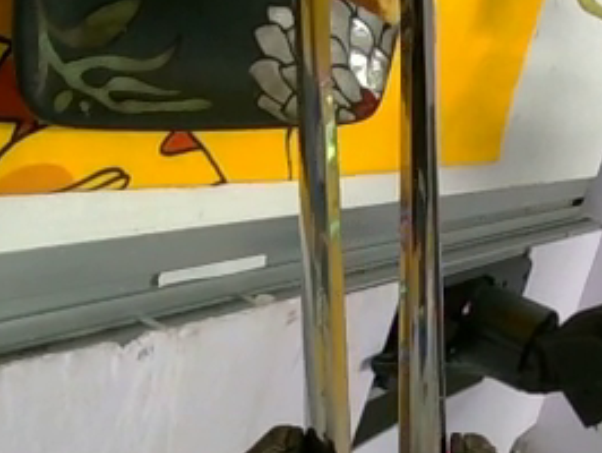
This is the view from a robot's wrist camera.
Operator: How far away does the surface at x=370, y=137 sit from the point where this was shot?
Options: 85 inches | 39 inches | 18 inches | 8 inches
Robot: 18 inches
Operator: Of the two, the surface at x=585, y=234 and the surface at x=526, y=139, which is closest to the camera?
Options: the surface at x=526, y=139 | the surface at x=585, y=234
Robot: the surface at x=526, y=139
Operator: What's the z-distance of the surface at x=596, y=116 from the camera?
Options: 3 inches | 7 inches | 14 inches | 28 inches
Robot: 28 inches
